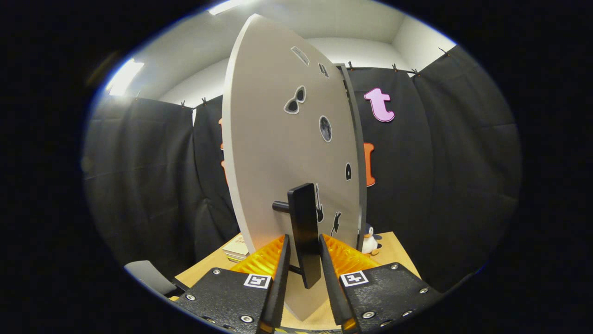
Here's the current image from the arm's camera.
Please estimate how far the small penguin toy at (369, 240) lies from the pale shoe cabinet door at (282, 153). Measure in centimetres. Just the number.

69.9

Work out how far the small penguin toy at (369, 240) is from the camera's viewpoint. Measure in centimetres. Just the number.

61.4

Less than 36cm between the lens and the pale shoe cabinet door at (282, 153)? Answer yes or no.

yes

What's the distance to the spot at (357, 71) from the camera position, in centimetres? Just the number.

75.8

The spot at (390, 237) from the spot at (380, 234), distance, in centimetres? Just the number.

7.6

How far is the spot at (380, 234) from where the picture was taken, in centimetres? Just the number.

76.4

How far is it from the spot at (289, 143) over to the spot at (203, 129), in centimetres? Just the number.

110.4

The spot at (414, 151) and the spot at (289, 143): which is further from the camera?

spot at (414, 151)

